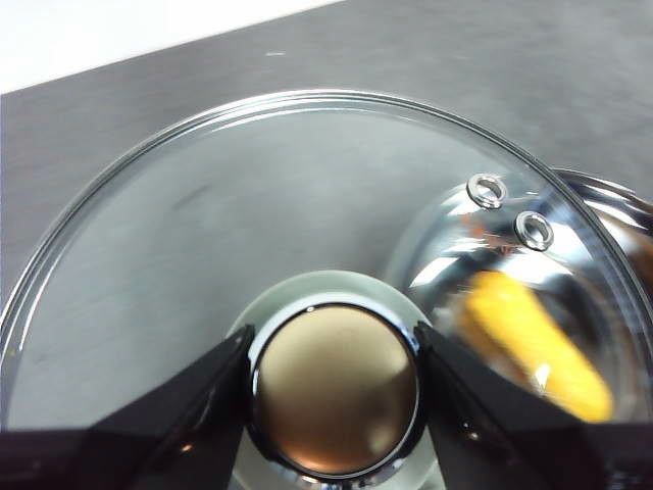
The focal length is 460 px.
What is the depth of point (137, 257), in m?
0.436
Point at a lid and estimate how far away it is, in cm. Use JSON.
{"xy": [261, 191], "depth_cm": 47.6}
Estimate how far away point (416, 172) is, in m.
0.496
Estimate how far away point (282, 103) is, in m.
0.180
